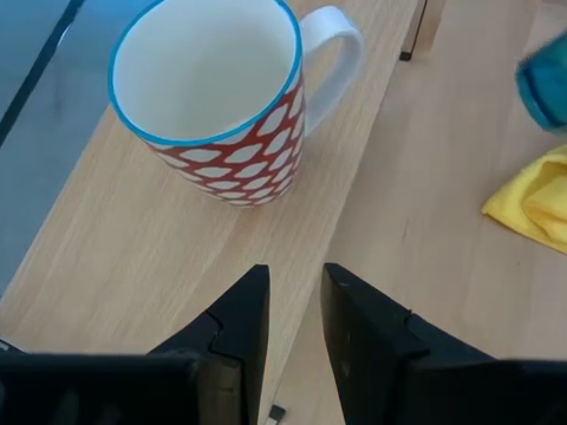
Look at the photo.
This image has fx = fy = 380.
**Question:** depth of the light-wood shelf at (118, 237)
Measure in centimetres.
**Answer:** 25cm or so.

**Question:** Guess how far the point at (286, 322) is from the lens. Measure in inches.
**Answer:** Maybe 9in.

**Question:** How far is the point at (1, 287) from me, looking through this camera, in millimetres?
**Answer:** About 1275mm.

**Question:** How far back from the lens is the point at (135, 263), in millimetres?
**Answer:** Around 246mm.

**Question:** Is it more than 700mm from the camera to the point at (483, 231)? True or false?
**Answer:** False.

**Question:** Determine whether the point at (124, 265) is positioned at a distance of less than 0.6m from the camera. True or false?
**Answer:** True.

